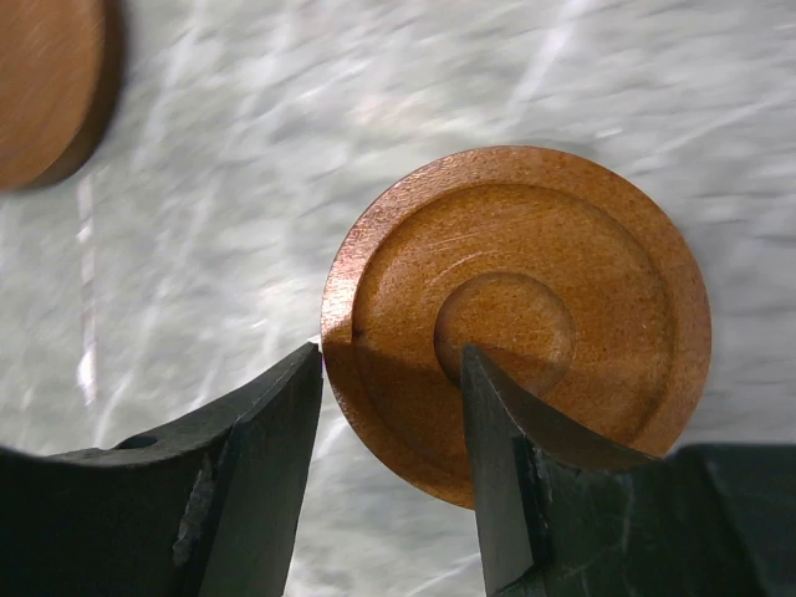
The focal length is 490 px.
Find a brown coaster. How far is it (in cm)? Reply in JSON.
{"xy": [526, 254], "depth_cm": 13.6}
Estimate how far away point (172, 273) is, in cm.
17.3
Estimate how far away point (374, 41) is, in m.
0.143
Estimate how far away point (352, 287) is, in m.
0.145
